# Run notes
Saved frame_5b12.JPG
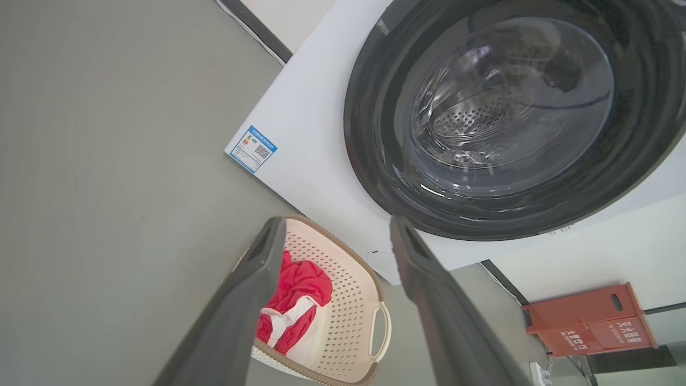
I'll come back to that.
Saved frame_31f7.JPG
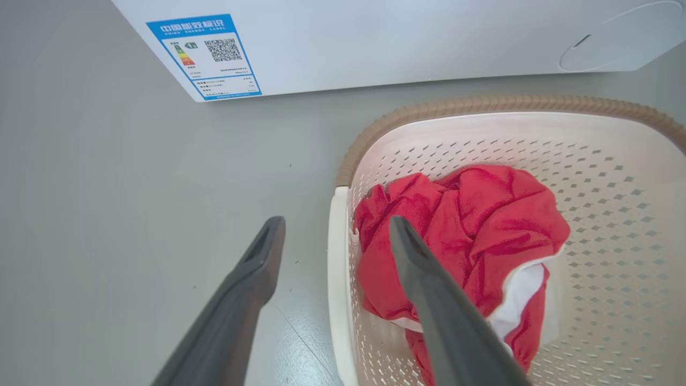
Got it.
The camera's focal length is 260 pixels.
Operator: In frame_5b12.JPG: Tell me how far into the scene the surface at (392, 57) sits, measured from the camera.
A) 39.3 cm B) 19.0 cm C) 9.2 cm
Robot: A) 39.3 cm
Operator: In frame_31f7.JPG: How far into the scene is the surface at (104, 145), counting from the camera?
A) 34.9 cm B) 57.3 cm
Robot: A) 34.9 cm
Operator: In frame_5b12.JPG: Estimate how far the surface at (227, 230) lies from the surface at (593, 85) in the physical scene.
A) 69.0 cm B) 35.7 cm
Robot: A) 69.0 cm
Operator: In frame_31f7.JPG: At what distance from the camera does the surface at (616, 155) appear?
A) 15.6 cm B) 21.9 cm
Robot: B) 21.9 cm
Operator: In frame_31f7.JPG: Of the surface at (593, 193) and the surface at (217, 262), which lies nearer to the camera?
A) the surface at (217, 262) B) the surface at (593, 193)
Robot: B) the surface at (593, 193)
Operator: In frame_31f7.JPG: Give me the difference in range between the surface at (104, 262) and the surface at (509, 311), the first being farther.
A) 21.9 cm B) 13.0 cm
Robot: B) 13.0 cm
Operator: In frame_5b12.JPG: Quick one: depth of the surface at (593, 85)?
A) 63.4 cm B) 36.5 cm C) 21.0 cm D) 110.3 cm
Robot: B) 36.5 cm
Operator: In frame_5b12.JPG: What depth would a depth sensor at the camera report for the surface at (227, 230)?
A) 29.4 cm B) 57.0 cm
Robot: B) 57.0 cm
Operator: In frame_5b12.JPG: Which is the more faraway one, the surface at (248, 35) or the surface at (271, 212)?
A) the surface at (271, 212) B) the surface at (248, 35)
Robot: B) the surface at (248, 35)
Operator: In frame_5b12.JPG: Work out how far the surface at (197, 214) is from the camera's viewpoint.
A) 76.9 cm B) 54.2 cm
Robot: B) 54.2 cm
